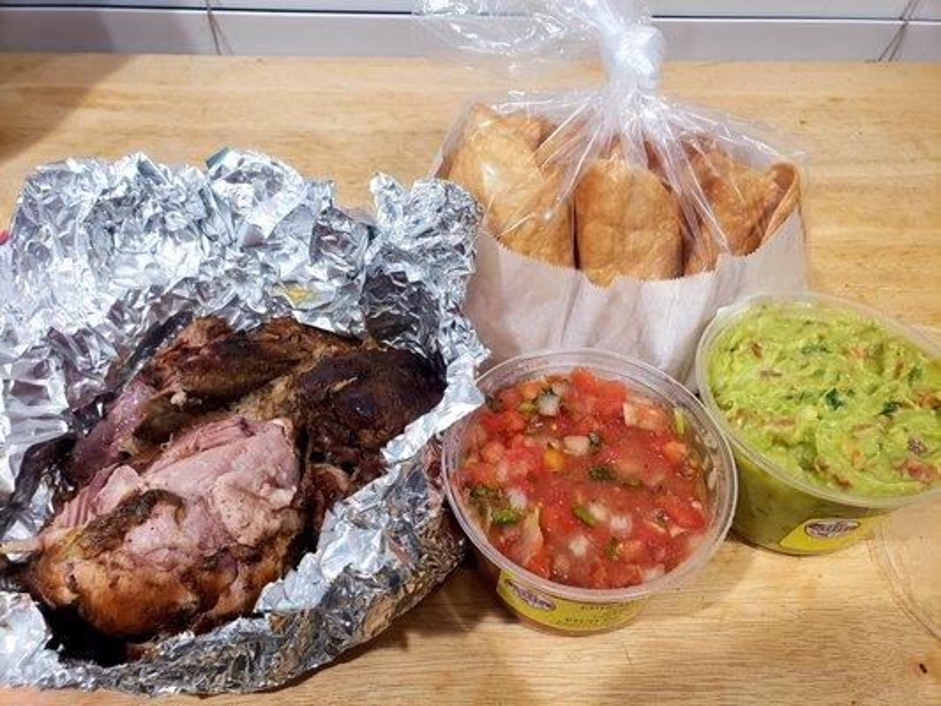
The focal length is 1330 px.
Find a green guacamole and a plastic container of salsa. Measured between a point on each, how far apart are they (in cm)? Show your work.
Green guacamole: pixel (830, 398), depth ≈ 55.0 cm
Plastic container of salsa: pixel (608, 488), depth ≈ 53.4 cm
Offset in the image plane ≈ 10.1 cm
Depth offset = 55.0 - 53.4 = 1.6 cm
Straight-line distance = √(offset in the image plane² + depth offset²) = √(10.1² + 1.6²) = 10.2 cm
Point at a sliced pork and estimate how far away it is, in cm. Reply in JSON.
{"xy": [219, 473], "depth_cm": 50.6}
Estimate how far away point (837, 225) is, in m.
0.731
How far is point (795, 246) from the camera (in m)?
0.609
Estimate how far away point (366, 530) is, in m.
0.490
